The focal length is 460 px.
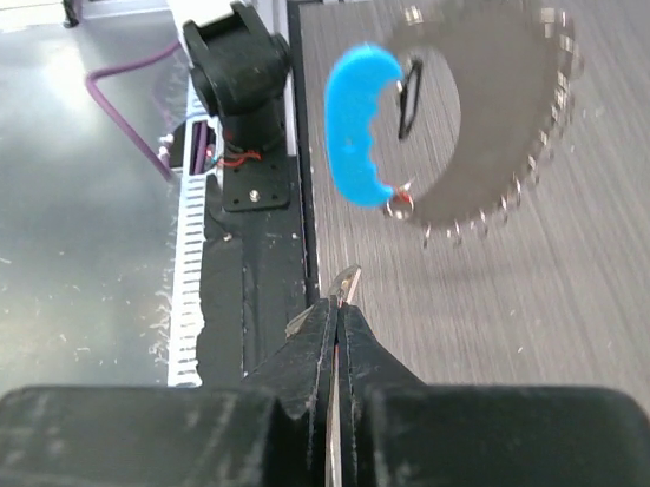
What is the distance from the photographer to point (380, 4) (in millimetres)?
628

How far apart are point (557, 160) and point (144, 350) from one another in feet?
1.491

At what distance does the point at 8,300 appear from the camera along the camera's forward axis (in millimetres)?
455

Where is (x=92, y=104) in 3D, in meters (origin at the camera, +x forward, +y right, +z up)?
(0.579, -0.284, 0.170)

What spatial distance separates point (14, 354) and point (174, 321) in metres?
0.148

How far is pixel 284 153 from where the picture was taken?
50.6 cm

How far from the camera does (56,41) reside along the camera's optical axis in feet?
2.108

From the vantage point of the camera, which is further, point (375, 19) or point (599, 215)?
point (375, 19)

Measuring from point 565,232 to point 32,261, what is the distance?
533 mm

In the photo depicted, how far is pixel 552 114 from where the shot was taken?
0.709 feet

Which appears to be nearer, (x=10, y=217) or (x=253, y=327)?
(x=253, y=327)

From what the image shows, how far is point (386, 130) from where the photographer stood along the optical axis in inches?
20.54

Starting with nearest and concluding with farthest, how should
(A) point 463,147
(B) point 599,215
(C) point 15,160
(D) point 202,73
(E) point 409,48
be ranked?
(E) point 409,48 → (A) point 463,147 → (D) point 202,73 → (B) point 599,215 → (C) point 15,160

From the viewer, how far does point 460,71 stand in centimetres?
21.0

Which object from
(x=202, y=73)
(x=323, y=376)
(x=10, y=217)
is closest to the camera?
(x=323, y=376)

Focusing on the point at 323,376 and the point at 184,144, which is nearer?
the point at 323,376

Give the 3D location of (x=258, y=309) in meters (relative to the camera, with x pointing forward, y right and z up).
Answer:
(0.428, -0.061, -0.061)

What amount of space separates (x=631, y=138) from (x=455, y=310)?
0.288 meters

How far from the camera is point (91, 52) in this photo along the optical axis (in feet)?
2.053

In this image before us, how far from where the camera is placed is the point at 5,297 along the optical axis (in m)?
0.457

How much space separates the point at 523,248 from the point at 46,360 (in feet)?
1.492

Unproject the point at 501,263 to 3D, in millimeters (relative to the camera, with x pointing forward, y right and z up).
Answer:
(431, 168, -19)

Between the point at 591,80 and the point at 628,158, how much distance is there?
0.382 ft
